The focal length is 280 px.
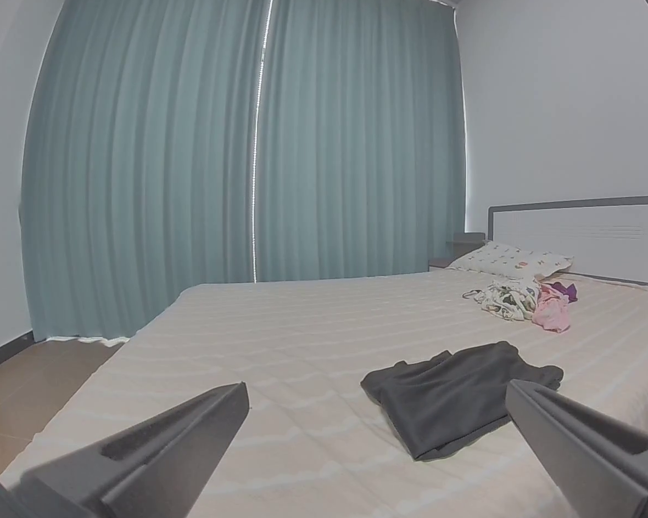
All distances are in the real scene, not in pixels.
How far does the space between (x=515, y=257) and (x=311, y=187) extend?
1384mm

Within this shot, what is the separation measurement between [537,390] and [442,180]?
7.779 ft

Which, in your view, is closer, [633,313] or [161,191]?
[633,313]

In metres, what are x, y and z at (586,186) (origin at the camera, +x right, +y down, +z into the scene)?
(1.453, -0.409, 1.152)

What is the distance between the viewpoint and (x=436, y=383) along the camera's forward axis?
40.7cm

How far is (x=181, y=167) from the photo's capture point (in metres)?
1.694

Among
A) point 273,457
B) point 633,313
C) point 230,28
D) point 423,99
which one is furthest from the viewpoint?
point 423,99

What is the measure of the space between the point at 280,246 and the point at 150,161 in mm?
1007

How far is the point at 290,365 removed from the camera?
0.564 m

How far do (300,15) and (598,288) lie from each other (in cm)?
260.9

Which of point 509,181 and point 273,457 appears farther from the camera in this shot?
point 509,181

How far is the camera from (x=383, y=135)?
1.986 m

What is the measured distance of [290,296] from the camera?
1240mm

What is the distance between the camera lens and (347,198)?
197.5 cm

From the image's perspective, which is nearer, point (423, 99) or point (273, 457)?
point (273, 457)

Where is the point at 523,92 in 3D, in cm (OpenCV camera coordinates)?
(133.7, -116.9, 148.0)

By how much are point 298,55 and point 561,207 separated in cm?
203.5

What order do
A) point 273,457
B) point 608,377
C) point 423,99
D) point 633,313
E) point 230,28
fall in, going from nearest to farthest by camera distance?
1. point 273,457
2. point 608,377
3. point 633,313
4. point 230,28
5. point 423,99

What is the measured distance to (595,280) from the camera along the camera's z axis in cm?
110.1

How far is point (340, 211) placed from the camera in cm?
197.0

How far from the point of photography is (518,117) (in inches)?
61.43

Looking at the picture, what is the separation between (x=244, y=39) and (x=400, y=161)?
4.715 ft

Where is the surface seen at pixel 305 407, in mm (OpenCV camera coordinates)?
(-35, 229, 417)
